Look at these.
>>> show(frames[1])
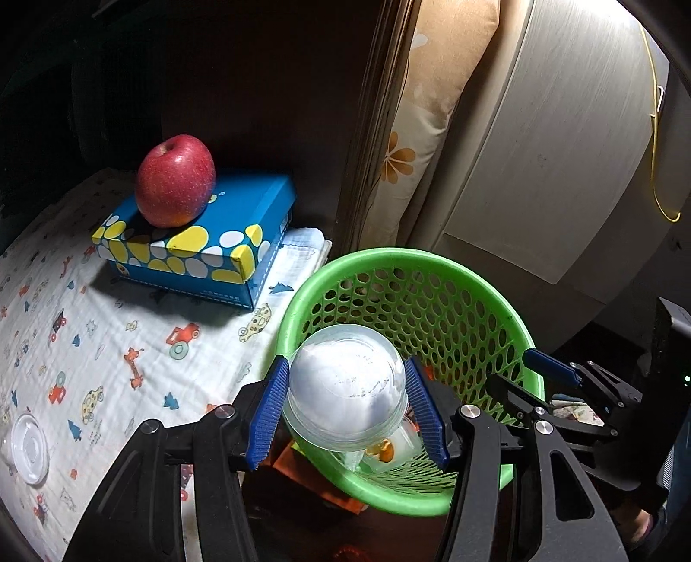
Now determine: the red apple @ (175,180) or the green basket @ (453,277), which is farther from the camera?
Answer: The green basket.
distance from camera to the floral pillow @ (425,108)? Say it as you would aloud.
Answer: Forty-three centimetres.
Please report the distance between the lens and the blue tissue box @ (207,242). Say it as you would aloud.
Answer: Twenty-one centimetres.
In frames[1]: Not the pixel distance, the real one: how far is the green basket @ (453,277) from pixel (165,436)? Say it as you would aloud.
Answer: Thirty-one centimetres.
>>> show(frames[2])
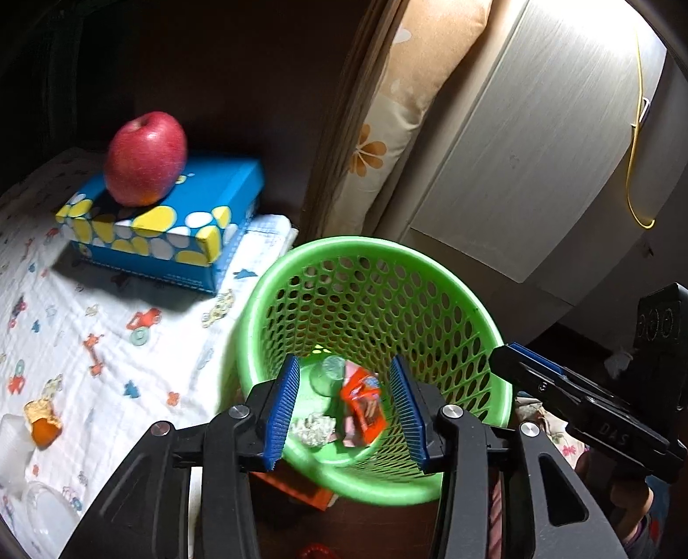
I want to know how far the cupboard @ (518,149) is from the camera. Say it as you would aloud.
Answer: Forty centimetres.
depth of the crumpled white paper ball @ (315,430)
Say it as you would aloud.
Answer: Thirty-one centimetres.
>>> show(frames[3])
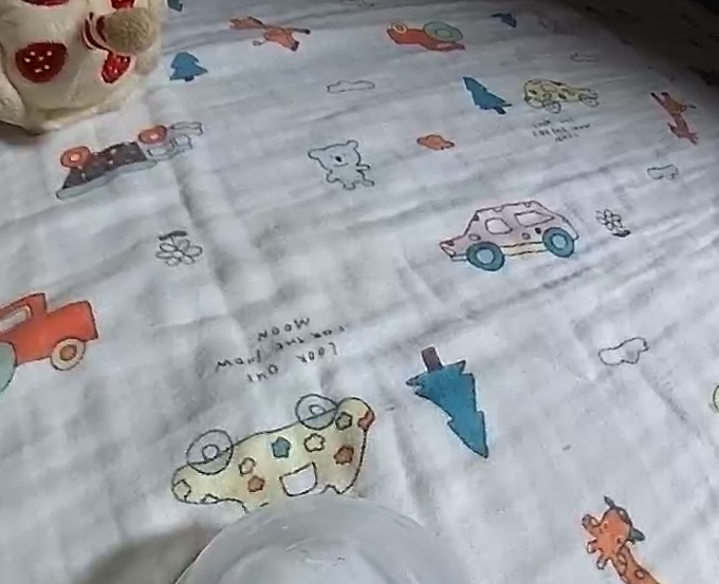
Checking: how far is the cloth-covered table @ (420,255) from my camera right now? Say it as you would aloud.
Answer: Twenty centimetres.
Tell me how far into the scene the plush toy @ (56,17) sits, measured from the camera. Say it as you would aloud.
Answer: Nineteen centimetres.
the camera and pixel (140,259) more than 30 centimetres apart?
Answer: No.
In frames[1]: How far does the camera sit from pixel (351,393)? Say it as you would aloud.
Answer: Twelve centimetres.
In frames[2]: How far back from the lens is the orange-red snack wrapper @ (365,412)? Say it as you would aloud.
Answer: Thirty-six centimetres.
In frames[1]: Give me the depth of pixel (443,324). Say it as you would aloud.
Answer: Thirty-four centimetres.
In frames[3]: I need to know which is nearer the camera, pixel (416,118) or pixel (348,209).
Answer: Pixel (348,209).
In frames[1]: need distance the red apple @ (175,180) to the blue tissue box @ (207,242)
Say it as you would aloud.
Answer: Six centimetres.
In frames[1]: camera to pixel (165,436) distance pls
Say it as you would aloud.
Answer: Six centimetres.
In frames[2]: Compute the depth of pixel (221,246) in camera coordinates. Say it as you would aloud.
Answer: Twenty-two centimetres.
